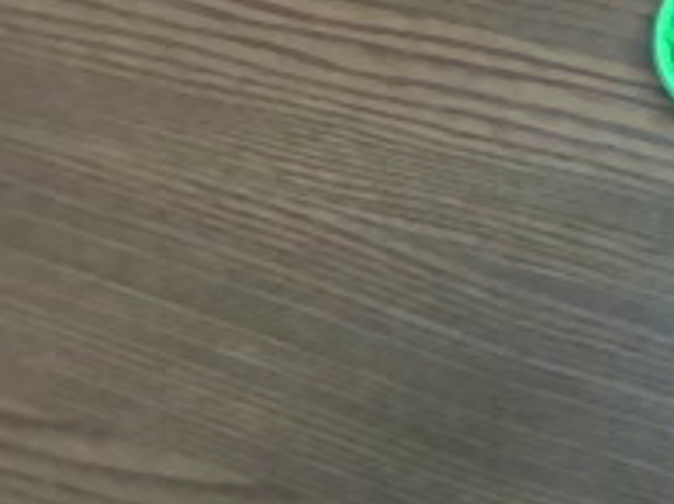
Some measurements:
> Camera distance of the spot at pixel x=288, y=419 in centimetres? Just the number.
37.6
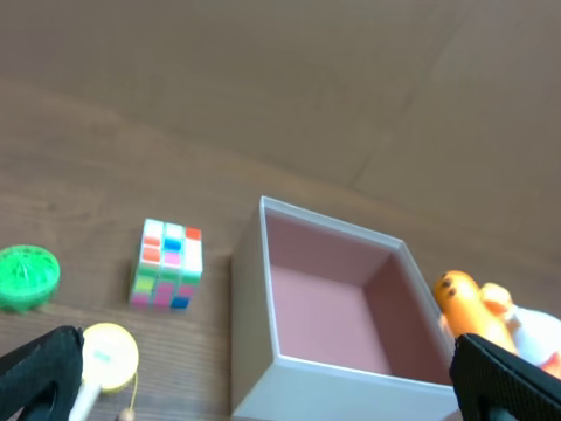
> Camera distance of the spot at pixel x=388, y=128 in centimetres? Just the number.
67.0
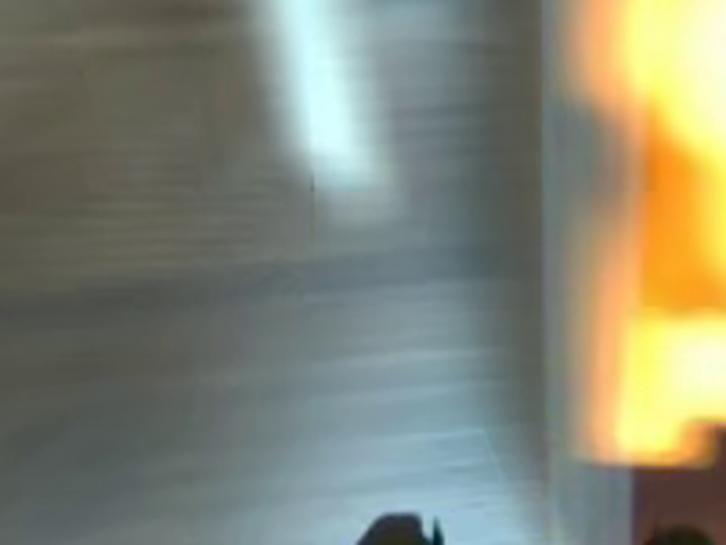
> Camera distance of the spot at pixel x=27, y=84 in centimetres? Just the number.
29.7
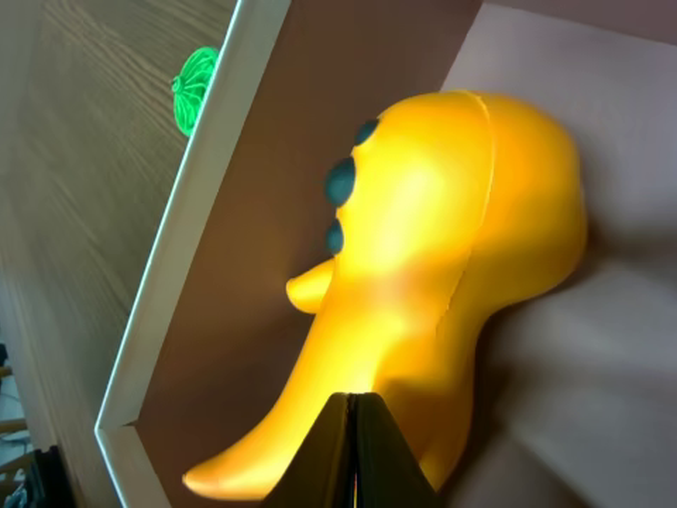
> Camera distance of the spot at pixel x=44, y=335 in centimetres? Just the number.
49.0
